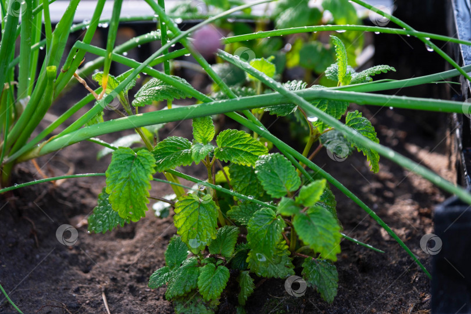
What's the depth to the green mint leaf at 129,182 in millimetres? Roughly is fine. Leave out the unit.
386
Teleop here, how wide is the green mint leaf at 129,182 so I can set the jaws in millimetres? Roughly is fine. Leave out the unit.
27
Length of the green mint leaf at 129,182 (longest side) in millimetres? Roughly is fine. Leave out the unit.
42
